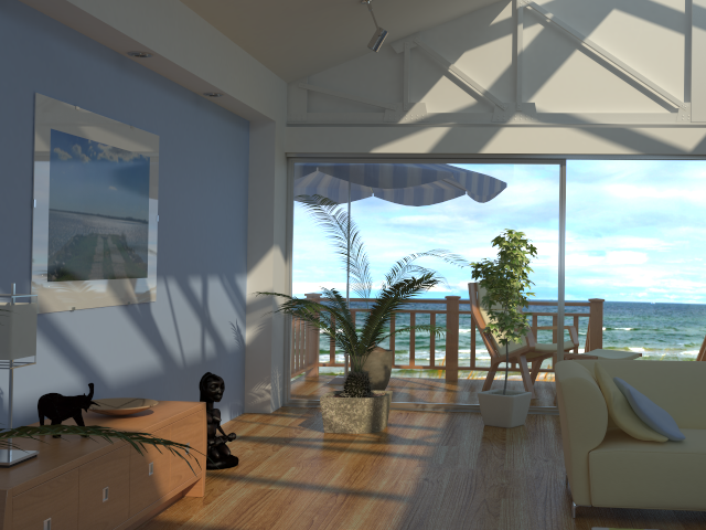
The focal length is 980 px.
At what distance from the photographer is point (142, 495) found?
161 inches

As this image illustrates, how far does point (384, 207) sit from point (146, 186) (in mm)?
2657

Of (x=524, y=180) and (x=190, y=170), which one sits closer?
(x=190, y=170)

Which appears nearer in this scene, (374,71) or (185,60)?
(185,60)

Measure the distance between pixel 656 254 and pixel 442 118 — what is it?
23.4ft

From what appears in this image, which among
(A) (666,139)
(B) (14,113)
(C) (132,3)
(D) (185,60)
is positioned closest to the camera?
(B) (14,113)

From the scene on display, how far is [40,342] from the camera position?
4.34 metres

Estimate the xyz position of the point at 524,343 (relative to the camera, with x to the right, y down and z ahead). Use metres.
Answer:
(1.33, 0.61, 7.54)

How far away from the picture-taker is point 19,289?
4.15m

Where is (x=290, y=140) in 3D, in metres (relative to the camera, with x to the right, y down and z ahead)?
(-0.49, -0.98, 7.73)

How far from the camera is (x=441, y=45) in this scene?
762 centimetres

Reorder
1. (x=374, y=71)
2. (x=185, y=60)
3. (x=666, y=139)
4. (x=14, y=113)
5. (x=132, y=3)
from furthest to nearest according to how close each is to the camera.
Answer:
(x=374, y=71) → (x=666, y=139) → (x=185, y=60) → (x=132, y=3) → (x=14, y=113)

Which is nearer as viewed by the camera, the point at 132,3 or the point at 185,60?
the point at 132,3

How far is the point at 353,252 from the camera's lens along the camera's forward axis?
7769 millimetres

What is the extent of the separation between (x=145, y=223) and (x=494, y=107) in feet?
10.6

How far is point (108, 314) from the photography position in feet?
16.5

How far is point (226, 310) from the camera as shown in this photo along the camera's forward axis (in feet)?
22.9

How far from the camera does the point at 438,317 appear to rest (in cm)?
765

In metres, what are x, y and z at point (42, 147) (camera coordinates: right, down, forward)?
(-1.33, -0.51, 4.29)

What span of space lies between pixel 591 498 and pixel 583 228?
988 cm

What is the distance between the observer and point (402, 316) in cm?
770

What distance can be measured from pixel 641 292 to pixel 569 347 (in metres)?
5.59

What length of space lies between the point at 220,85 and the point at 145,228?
3.76 ft
